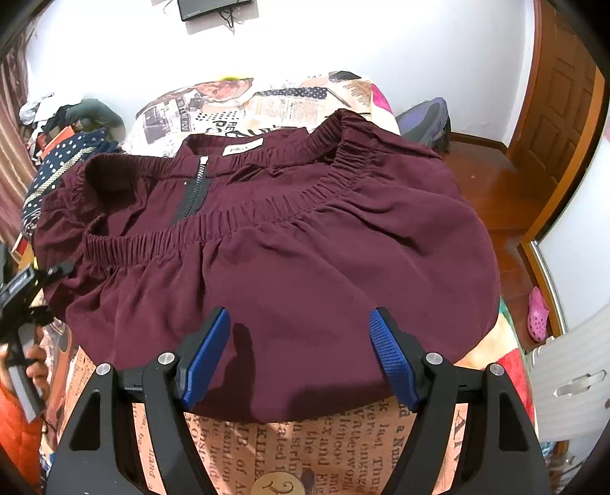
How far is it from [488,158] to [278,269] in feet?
6.208

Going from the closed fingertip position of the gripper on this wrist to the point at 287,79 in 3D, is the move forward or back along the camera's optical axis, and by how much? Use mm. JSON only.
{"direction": "forward", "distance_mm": 398}

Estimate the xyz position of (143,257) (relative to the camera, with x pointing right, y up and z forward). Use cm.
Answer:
(-12.6, -0.5, 16.3)

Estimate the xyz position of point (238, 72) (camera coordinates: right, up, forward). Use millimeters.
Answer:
(-341, 1028, 1027)

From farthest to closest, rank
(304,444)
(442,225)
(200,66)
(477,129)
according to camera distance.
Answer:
(477,129) > (200,66) > (442,225) > (304,444)

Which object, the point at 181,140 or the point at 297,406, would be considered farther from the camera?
the point at 181,140

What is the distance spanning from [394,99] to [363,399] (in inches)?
62.37

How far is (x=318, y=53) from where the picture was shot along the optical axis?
3.107ft

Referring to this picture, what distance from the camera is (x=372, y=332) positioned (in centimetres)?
10.7

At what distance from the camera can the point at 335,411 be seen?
0.329 ft

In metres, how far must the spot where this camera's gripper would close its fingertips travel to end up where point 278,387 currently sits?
0.042

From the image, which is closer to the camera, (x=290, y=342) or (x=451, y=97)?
(x=290, y=342)

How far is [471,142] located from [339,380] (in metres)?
2.005

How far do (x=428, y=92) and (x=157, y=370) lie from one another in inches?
67.33

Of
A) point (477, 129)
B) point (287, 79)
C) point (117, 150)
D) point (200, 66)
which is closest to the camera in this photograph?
point (117, 150)

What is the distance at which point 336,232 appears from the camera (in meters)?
0.155

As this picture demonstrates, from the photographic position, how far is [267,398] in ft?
0.337

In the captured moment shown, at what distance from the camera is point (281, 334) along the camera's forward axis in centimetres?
12.2

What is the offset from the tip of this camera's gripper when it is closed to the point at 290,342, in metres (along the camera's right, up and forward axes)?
(-0.005, -0.012, -0.010)

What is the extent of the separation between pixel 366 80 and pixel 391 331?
2.392ft

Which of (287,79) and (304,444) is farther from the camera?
(287,79)

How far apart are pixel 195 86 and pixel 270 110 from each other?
1.011 feet

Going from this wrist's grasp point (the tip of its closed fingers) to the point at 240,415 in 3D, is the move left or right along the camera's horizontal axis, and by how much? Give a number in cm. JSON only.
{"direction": "left", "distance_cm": 3.2}

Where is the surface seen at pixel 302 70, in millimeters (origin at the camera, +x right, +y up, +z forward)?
(30, 1030, 1038)

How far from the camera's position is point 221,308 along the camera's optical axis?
0.345 feet

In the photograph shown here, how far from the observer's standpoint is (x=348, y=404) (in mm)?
99

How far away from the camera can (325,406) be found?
0.327ft
